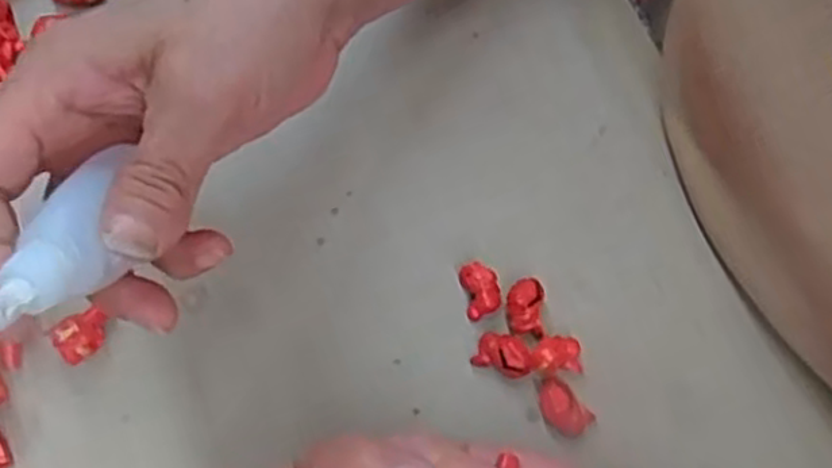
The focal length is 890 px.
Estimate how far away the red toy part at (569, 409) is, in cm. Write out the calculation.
Opposite edges: (539, 381), (583, 431)
Real span: about 2.4 cm
Apparent span = sqrt((583 - 539)^2 + (431 - 381)^2) = 67 px
Distance from the camera = focal length * real span / apparent span = 890 * 2.4 / 67 = 31.9 cm
